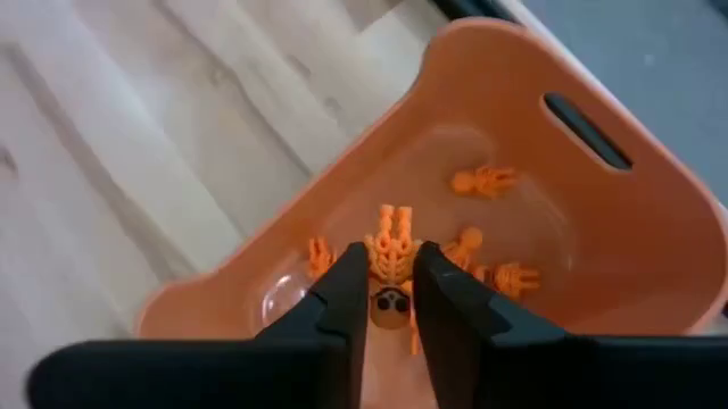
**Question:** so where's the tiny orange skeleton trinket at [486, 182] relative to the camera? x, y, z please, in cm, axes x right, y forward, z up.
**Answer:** 7.0, 20.6, 1.2

